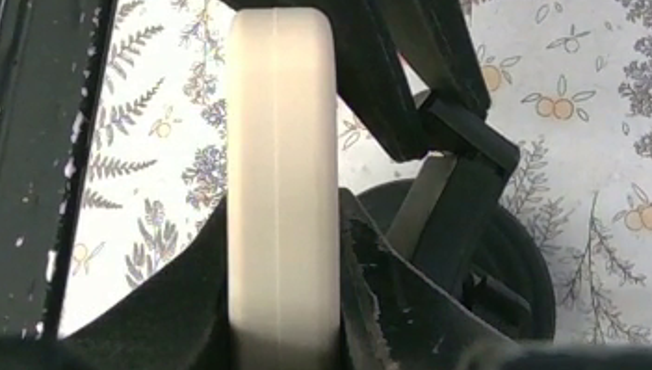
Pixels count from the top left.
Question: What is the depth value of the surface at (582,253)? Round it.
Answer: 36 cm

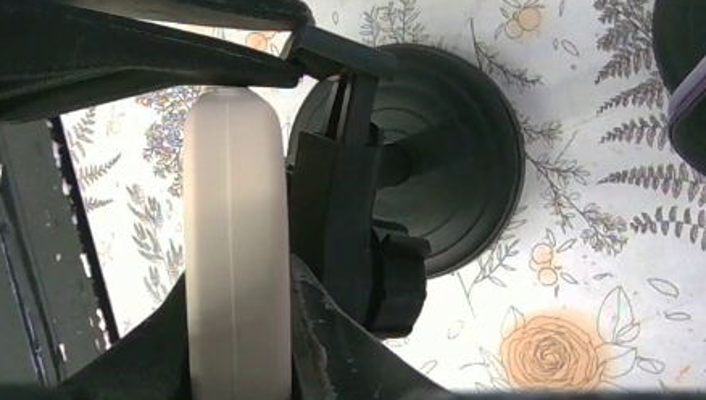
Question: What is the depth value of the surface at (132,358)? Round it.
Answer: 9 cm

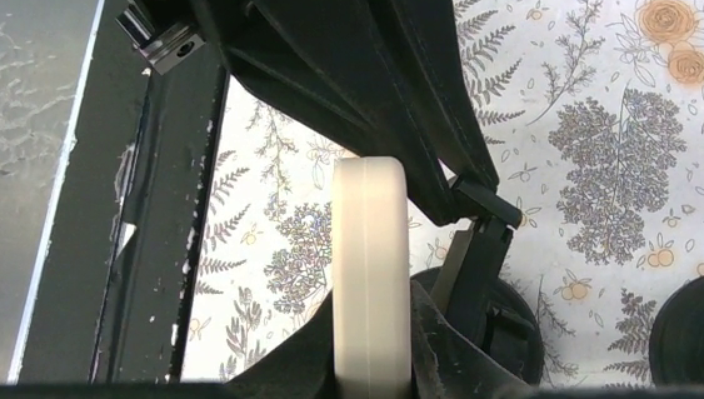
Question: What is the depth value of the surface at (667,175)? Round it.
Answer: 35 cm

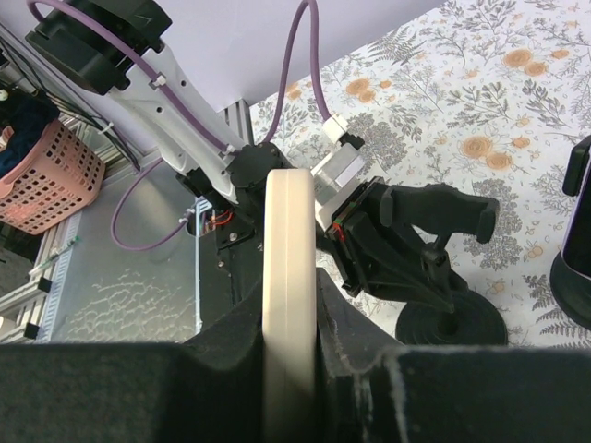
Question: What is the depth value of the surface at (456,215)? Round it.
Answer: 28 cm

